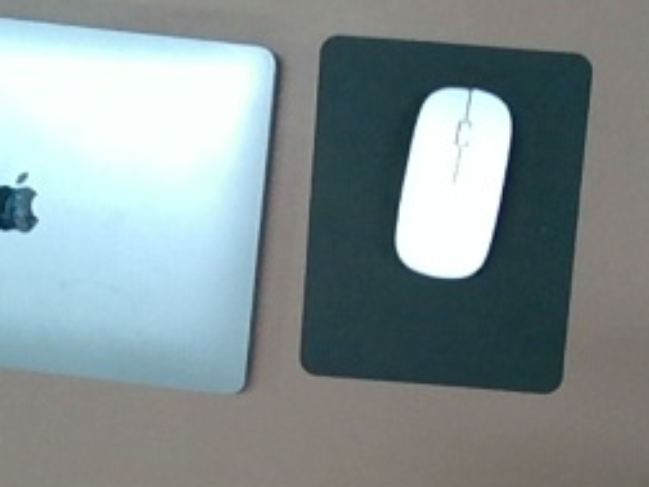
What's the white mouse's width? About 58 millimeters.
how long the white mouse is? About 112 millimeters.
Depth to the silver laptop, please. About 609 millimeters.
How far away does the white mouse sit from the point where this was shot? About 584 millimeters.
